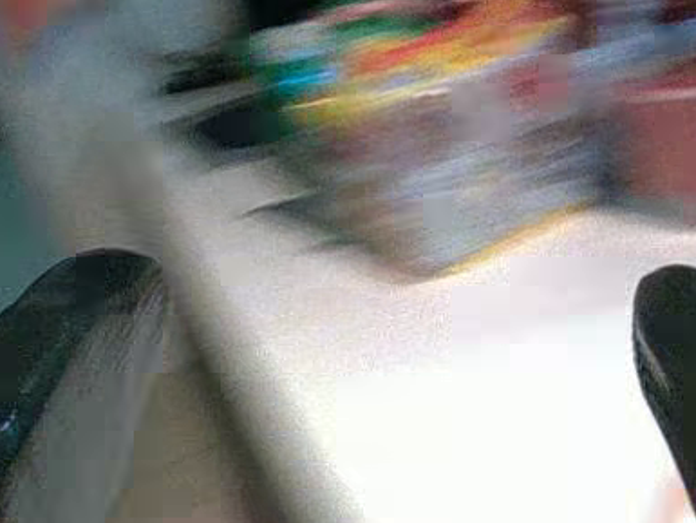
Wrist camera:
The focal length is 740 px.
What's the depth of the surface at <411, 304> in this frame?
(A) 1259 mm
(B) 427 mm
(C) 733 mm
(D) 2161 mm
(B)

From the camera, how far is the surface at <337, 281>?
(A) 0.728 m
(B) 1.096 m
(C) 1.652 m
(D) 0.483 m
(D)

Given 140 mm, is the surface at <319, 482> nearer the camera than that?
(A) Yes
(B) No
(B)

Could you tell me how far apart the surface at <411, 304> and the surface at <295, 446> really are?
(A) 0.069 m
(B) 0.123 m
(B)

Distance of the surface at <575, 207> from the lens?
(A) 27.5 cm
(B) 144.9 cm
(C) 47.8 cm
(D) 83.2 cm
(C)

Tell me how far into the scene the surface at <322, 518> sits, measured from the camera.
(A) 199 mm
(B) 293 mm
(B)

